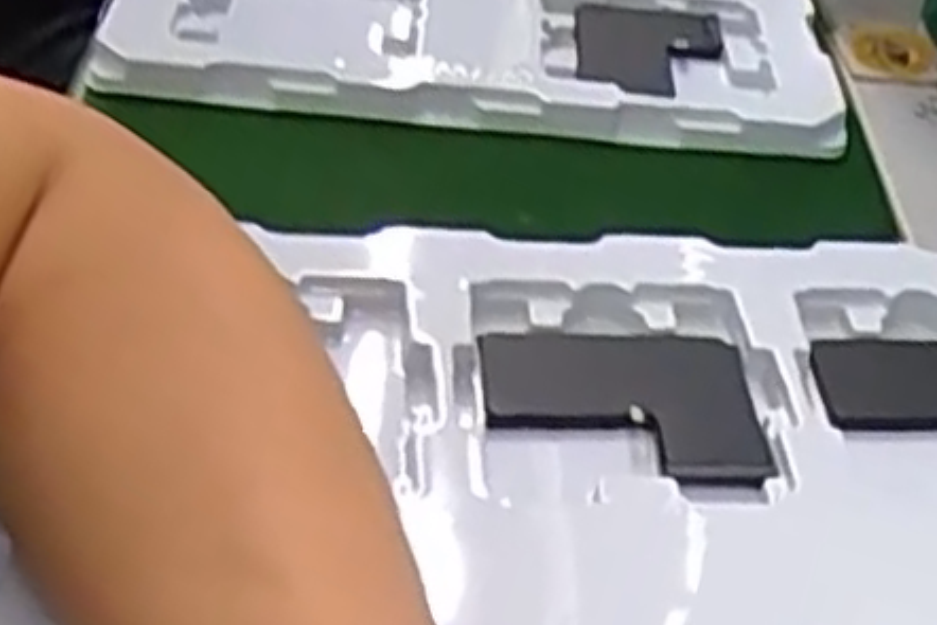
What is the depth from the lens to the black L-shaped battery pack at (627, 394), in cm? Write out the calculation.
Edges: (483, 401), (755, 412)
Actual size across the view ≈ 7.7 cm
Apparent size = √((755 - 483)² + (412 - 401)²) = 272 px
Focal length ≈ 1400 px
Distance = focal length × actual size / apparent size = 1400 × 7.7 / 272 = 39.6 cm
